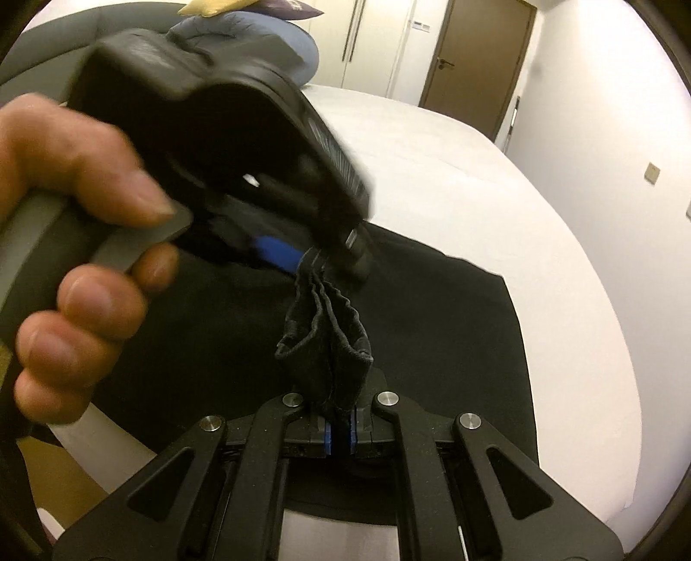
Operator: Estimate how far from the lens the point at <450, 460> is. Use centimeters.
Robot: Roughly 6.7cm.
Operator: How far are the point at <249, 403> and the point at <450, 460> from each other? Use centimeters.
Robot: Roughly 10.4cm.
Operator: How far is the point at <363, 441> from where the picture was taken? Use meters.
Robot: Roughly 0.071m.
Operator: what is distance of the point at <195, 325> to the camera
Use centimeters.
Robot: Roughly 14.9cm.
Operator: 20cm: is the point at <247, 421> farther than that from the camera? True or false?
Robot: False.
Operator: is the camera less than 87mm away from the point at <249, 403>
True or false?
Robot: False.
